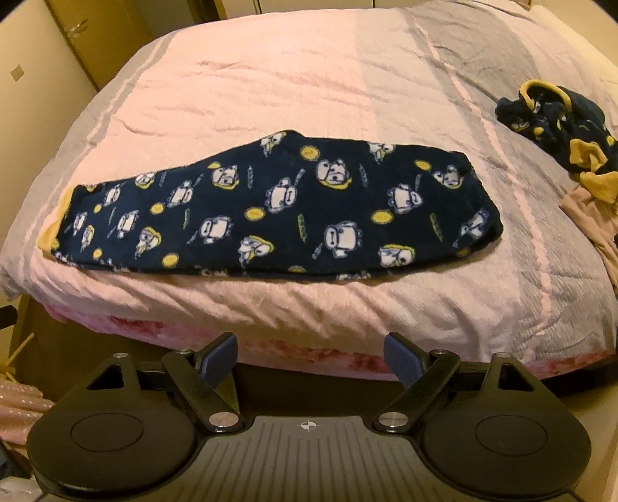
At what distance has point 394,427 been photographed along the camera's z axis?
5.1 centimetres

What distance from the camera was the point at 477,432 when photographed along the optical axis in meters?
0.04

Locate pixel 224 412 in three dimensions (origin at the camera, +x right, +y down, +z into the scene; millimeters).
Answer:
(-22, 45, 59)

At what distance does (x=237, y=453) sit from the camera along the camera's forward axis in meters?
0.04

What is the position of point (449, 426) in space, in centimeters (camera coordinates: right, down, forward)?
(4.1, 4.6, 4.6)

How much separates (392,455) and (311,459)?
1.9cm

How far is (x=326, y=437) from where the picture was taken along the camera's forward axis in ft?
0.17

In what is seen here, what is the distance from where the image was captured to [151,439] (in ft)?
0.13

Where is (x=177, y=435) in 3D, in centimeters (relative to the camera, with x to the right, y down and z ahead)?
(-3.1, 4.5, 4.4)

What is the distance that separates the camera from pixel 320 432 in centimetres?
5.3

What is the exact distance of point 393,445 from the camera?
1.77 inches

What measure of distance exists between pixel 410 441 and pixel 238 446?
0.04 m

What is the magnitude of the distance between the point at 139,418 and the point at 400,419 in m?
0.07

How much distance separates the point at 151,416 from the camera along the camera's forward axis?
0.160 ft

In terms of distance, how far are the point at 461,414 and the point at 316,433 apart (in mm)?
43

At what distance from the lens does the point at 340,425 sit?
5.6 cm
